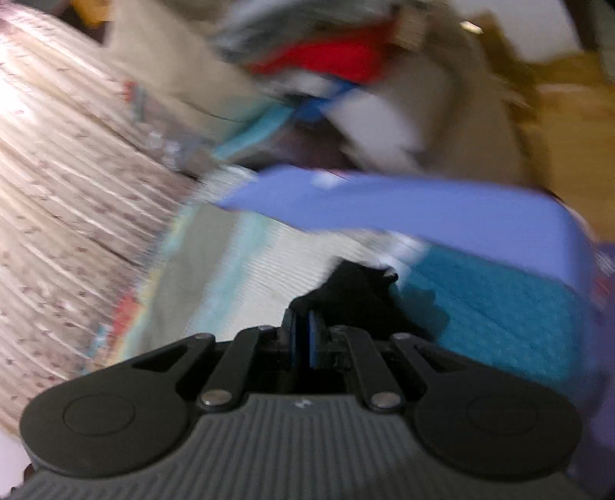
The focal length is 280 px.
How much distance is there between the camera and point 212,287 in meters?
0.69

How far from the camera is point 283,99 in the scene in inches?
16.74

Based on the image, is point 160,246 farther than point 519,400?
Yes

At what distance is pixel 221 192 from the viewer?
0.76m

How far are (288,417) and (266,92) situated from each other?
0.49 m

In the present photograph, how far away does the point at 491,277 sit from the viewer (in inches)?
8.70

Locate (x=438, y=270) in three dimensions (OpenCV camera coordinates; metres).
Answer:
(0.140, 0.023, 0.269)

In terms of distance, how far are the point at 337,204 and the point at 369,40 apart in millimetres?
252

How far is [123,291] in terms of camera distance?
1334 millimetres

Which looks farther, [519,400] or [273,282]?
[273,282]

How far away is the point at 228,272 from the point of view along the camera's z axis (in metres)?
0.66

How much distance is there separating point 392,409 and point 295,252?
418 millimetres

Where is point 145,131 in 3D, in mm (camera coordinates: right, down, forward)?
(-771, -578, 1196)

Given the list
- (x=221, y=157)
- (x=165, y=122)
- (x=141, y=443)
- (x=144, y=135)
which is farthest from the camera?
(x=144, y=135)

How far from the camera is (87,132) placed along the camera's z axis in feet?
3.43

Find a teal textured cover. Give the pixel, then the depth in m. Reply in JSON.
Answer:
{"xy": [500, 308], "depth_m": 0.201}

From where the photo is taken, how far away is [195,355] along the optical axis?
0.243 feet

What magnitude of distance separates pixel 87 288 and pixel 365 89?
1563 mm
